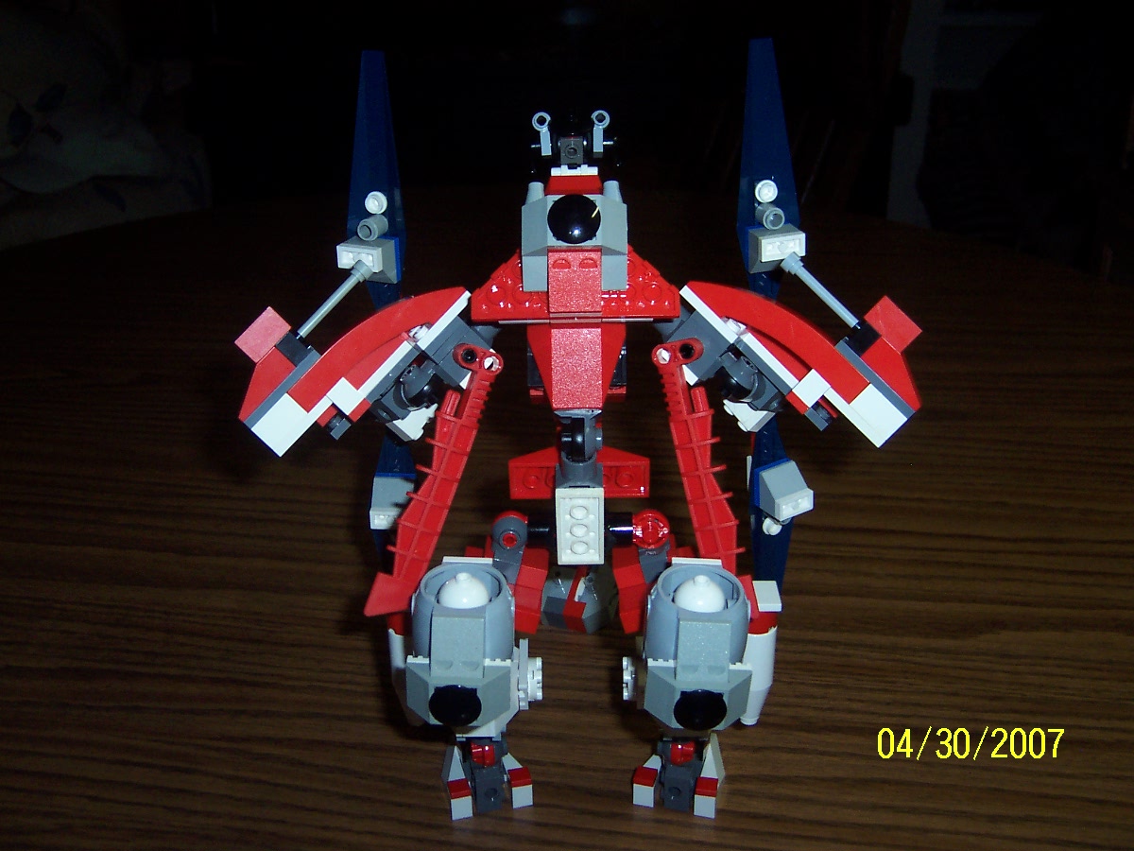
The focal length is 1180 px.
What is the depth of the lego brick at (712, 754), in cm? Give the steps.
Edges: (715, 732), (709, 777)
Physical size ≈ 1.9 cm
Apparent size = √((715 - 709)² + (777 - 732)²) = 45 px
Depth = focal length · physical size / apparent size = 1180 · 1.9 / 45 = 49.8 cm
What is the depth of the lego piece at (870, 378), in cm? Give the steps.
Edges: (841, 341), (910, 417)
Physical size ≈ 3.3 cm
Apparent size = √((910 - 841)² + (417 - 341)²) = 103 px
Depth = focal length · physical size / apparent size = 1180 · 3.3 / 103 = 37.8 cm
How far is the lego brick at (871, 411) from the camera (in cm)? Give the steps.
Edges: (830, 388), (885, 441)
Physical size ≈ 2.4 cm
Apparent size = √((885 - 830)² + (441 - 388)²) = 76 px
Depth = focal length · physical size / apparent size = 1180 · 2.4 / 76 = 37.3 cm
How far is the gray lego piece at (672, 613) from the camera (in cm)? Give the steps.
Edges: (647, 611), (749, 611)
Physical size ≈ 3.2 cm
Apparent size = 749 - 647 = 102 px
Depth = focal length · physical size / apparent size = 1180 · 3.2 / 102 = 37.0 cm
